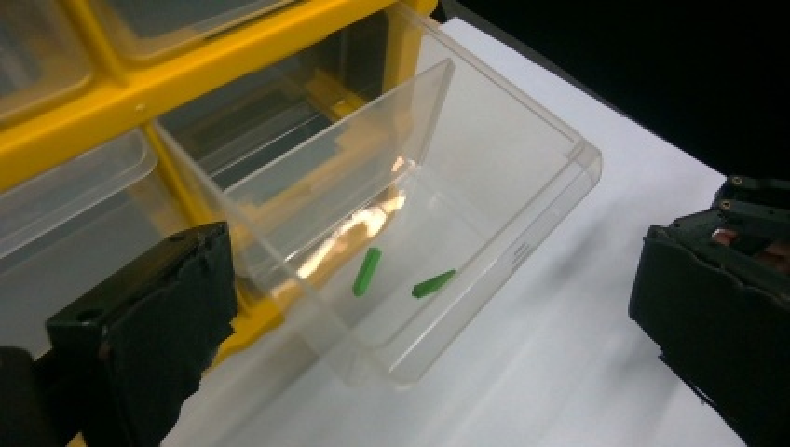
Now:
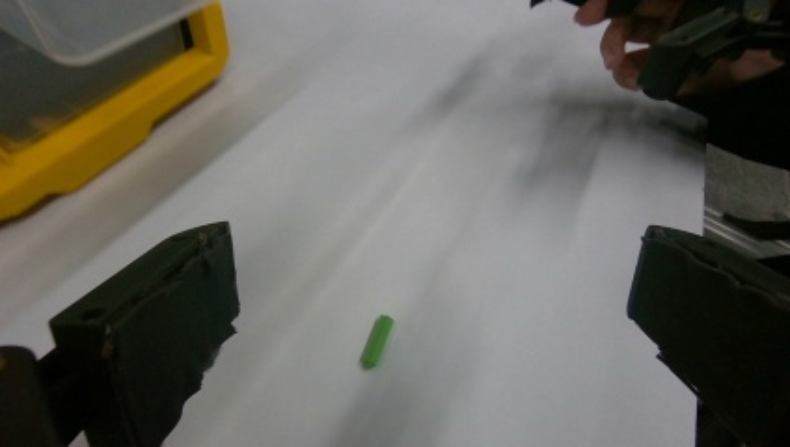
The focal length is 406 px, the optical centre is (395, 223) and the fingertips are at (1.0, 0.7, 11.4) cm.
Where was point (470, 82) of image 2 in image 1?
[587, 252]
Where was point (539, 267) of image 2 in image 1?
out of view
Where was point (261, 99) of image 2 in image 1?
[410, 249]
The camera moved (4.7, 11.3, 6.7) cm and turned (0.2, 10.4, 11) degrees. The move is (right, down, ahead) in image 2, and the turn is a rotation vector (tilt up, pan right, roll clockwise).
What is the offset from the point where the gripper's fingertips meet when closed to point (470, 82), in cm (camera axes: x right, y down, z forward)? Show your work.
Same point in image 1: (587, 252)
Lens distortion: small
Without the rotation = (587, 252) rotated by (-0.2, -10.4, -11) degrees = (505, 223)
Parallax in y = 223 - 82 = 141 px
Pixels from centre = 223 - 223 = 0 px
Depth = (focal length · move down - pixels from centre · move ahead) / parallax = (406 · 11.3 - 0 · 6.7) / 141 = (4587.8 - 0) / 141 = 4587.8 / 141 = 32.5 cm
Right of the camera = (x - centre x) · depth / focal length = (470 - 395) · 32.5 / 406 = 6.0 cm
Down from the camera = (y - centre y) · depth / focal length = (82 - 223) · 32.5 / 406 = -11.3 cm
From the fingertips = (right, down, depth) - fingertips = (6.0, -11.3, 32.5) - (1.0, 0.7, 11.4) = (5.0, -12.0, 21.1) cm
Between the fingers? no
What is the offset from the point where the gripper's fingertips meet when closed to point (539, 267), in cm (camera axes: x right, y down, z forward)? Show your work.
Same point in image 1: out of view, so can't triangulate
Depth by eye ≈ 23.2 cm
Right of the camera = (x - centre x) · depth / focal length = (539 - 395) · 23.2 / 406 = 8.2 cm
Down from the camera = (y - centre y) · depth / focal length = (267 - 223) · 23.2 / 406 = 2.5 cm
From the fingertips = (right, down, depth) - fingertips = (8.2, 2.5, 23.2) - (1.0, 0.7, 11.4) = (7.2, 1.8, 11.8) cm
Between the fingers? no
